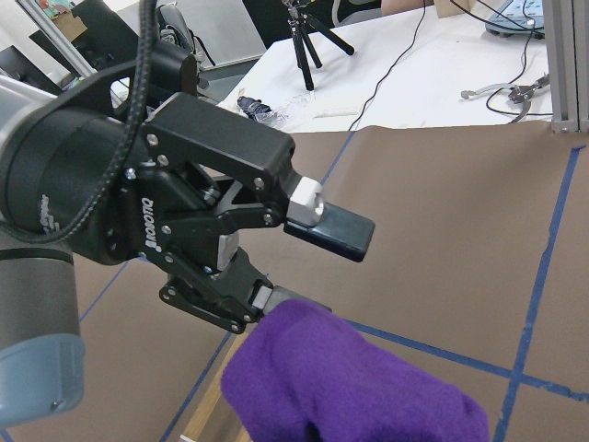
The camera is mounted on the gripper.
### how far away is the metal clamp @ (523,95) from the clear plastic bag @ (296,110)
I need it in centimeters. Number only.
62.0

